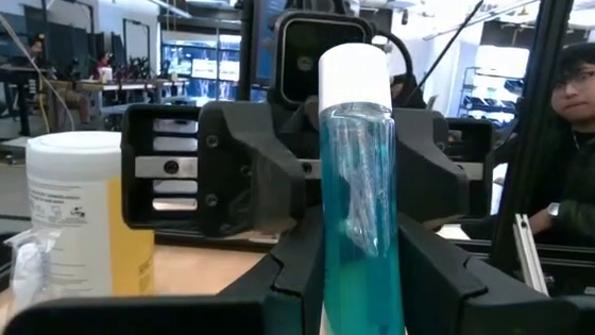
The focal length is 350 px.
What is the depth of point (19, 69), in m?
3.437
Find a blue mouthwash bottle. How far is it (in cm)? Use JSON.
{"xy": [362, 325], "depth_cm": 8.6}
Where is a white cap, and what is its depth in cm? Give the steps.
Location: (354, 63)
Edge pixels: (318, 78), (387, 75)
Span in pixels = sqrt((387 - 318)^2 + (78 - 75)^2) = 69 px
Actual span: about 2.1 cm
Depth = focal length * actual span / span in pixels = 350 * 2.1 / 69 = 10.7 cm
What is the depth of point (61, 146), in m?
0.310
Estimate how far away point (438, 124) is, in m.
0.163
